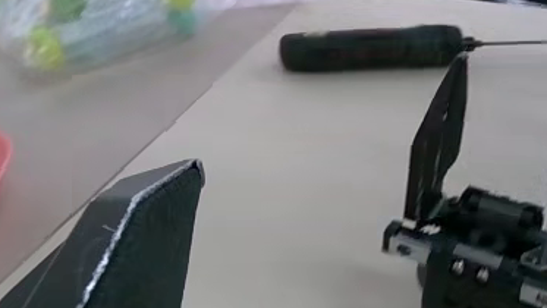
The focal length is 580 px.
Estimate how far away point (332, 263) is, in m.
0.316
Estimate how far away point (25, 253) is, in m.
0.317
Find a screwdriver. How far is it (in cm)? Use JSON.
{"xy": [423, 46], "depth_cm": 53.6}
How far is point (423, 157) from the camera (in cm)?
22.6
